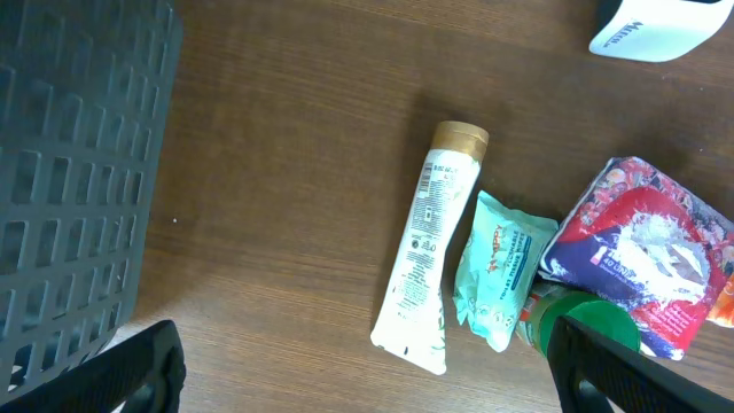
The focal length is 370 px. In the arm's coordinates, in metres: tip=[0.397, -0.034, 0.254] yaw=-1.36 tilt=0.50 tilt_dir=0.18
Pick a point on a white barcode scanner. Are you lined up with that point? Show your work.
White barcode scanner: pixel (654, 29)
Going straight down, the gripper lands at: (361, 255)
Error right in the image ≈ 0.251 m
Error up in the image ≈ 0.200 m
Image right, in the arm's axes = (cos(yaw), sin(yaw)) = (cos(-1.36), sin(-1.36)) = (0.209, -0.978)
Image up, in the arm's axes = (-sin(yaw), cos(yaw)) = (0.978, 0.209)
Move = error right × image right + error up × image up = 0.251 × (0.209, -0.978) + 0.200 × (0.978, 0.209) = (0.248, -0.204) m
Goal = tip + move = (0.397, -0.034) + (0.248, -0.204) = (0.645, -0.238) m
Length of the move = √(0.248² + (-0.204)²) = 0.321 m
Lined up (within 0.02 m)? 0.321 ≥ 0.02, so no
